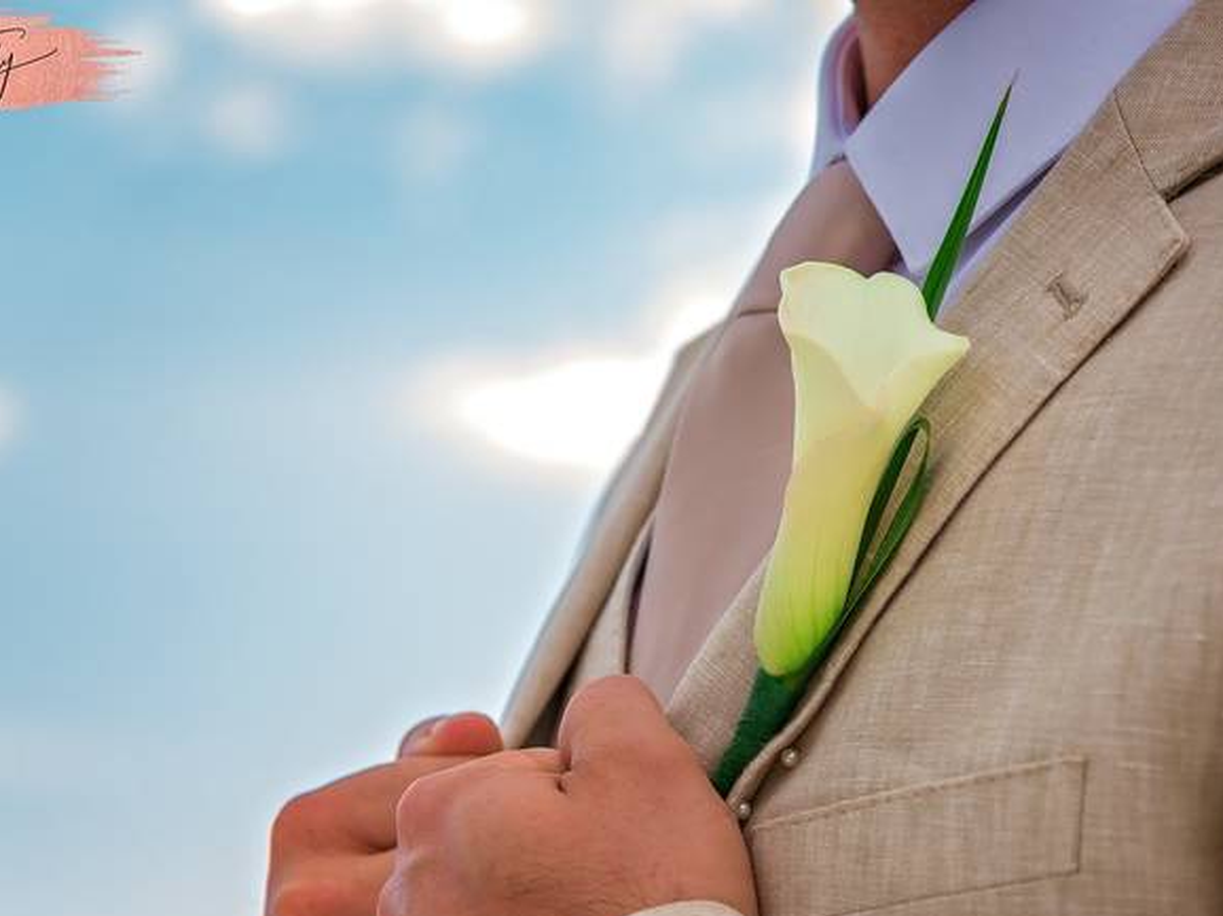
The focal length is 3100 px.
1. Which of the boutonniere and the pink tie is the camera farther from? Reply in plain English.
The pink tie is deeper.
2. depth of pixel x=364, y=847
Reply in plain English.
106 centimeters from the camera.
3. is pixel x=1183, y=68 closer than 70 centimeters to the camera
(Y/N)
N
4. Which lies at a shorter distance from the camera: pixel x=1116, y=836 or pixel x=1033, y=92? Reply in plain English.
pixel x=1116, y=836
